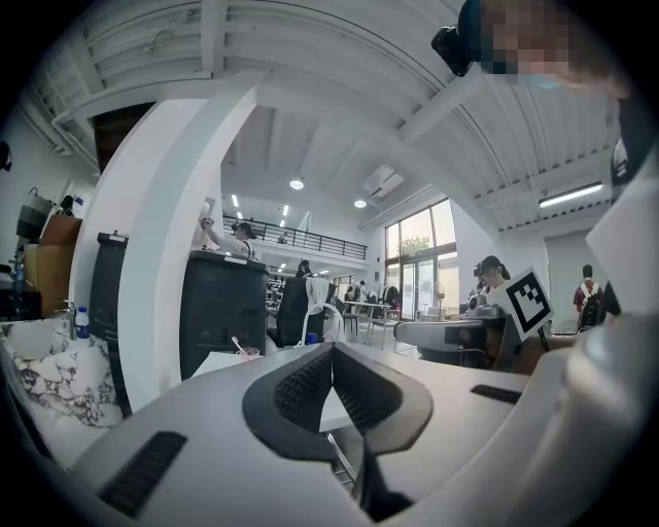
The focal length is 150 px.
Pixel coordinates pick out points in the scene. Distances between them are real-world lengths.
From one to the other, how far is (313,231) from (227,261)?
5998 mm

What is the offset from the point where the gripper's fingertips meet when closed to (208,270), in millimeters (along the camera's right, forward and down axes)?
(-703, 653, -27)

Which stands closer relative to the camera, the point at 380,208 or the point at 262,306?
the point at 262,306

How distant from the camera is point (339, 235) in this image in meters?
6.990

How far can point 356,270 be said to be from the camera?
7.329m

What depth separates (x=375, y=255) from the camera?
275.23 inches

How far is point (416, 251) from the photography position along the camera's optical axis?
5391 mm

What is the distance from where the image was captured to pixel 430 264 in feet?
15.648

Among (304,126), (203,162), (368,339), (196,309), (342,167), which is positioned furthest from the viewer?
(342,167)

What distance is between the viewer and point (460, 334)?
12.2 centimetres

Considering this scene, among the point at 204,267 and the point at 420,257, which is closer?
the point at 204,267

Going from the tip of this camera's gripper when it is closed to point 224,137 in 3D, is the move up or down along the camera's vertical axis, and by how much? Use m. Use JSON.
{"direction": "up", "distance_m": 0.823}

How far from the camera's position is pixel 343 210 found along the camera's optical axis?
22.596 ft

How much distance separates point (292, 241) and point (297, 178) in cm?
255.5

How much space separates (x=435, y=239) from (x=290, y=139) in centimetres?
579.4

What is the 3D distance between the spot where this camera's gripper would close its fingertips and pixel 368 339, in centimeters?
335.9

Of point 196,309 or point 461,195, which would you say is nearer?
point 196,309

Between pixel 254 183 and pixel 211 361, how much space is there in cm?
655.0

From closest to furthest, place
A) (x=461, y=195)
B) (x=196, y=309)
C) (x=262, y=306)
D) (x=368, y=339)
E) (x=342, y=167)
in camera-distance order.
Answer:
(x=196, y=309) < (x=262, y=306) < (x=461, y=195) < (x=368, y=339) < (x=342, y=167)

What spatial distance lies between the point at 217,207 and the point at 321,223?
4.487 metres

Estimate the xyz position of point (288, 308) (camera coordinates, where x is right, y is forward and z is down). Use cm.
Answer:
(-33.6, 124.2, 35.6)

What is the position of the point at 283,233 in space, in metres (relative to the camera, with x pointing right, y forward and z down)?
(-1.933, 6.356, -1.376)

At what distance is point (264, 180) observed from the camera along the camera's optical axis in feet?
17.879

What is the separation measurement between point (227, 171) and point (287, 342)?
22.068 feet

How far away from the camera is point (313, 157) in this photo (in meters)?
4.729

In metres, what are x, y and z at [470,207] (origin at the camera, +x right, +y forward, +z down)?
(2.325, 1.960, -0.964)

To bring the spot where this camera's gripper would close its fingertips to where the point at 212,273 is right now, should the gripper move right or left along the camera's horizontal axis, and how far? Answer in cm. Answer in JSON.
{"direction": "left", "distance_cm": 68.2}
